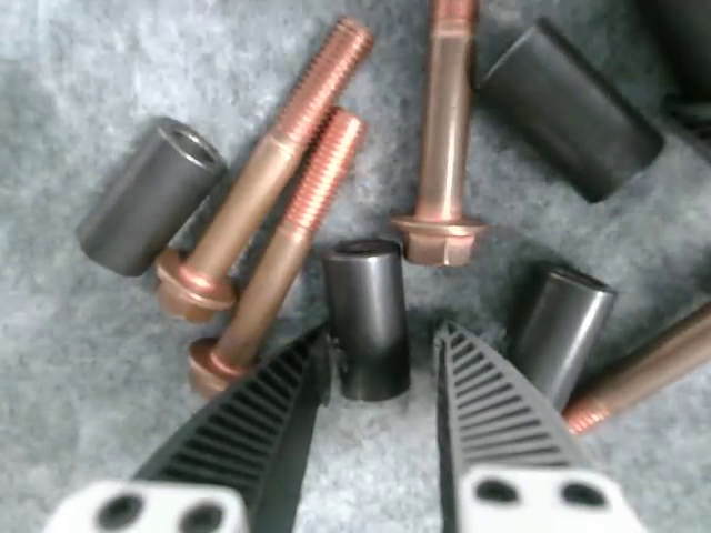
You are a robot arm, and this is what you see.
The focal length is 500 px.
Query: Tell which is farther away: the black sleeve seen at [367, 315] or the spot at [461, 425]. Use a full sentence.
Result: Between the spot at [461, 425] and the black sleeve seen at [367, 315], the one that lies farther from the camera is the black sleeve seen at [367, 315].
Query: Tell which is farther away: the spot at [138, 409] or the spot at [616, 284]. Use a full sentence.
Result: Between the spot at [616, 284] and the spot at [138, 409], the one that lies farther from the camera is the spot at [138, 409].
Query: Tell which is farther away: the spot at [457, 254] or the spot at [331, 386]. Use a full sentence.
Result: Between the spot at [331, 386] and the spot at [457, 254], the one that lies farther from the camera is the spot at [331, 386].
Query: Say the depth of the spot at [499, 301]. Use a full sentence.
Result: The spot at [499, 301] has a depth from the camera of 12.5 cm.
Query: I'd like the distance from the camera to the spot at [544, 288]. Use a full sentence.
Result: By my estimate, the spot at [544, 288] is 11.3 cm from the camera.
